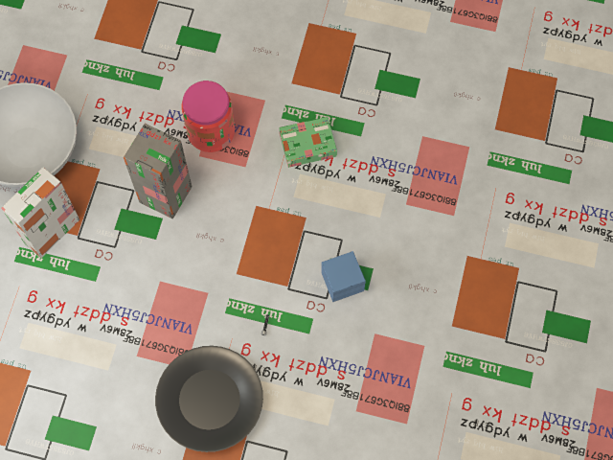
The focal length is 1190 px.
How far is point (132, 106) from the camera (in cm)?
216.5
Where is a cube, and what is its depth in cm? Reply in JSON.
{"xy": [343, 276], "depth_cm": 199.0}
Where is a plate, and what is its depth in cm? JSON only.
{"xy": [209, 399], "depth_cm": 197.1}
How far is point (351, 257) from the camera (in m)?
2.00
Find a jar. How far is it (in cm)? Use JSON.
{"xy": [208, 116], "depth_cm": 202.1}
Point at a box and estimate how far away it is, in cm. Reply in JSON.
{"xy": [158, 171], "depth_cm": 190.6}
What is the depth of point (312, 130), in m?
2.12
